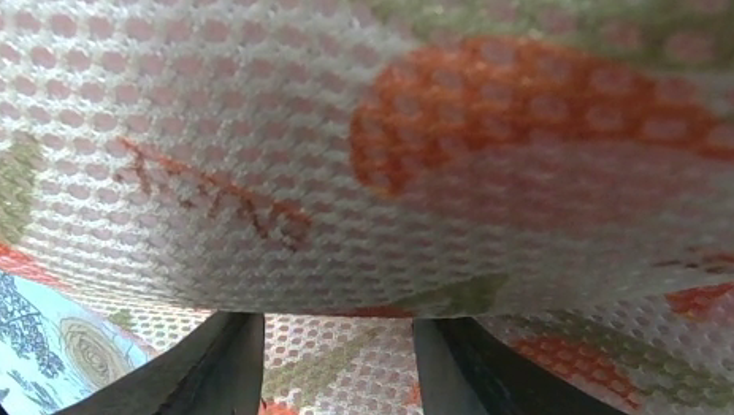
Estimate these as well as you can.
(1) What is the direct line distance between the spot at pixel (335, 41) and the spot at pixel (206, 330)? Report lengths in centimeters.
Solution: 6.8 cm
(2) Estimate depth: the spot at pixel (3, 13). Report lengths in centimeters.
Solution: 6.6 cm
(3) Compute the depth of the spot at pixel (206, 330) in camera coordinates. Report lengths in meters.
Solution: 0.116 m
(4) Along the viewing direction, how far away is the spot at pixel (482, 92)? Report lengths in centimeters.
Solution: 6.5 cm
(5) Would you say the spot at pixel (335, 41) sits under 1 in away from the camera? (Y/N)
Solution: N
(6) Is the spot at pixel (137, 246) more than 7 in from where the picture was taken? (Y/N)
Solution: N
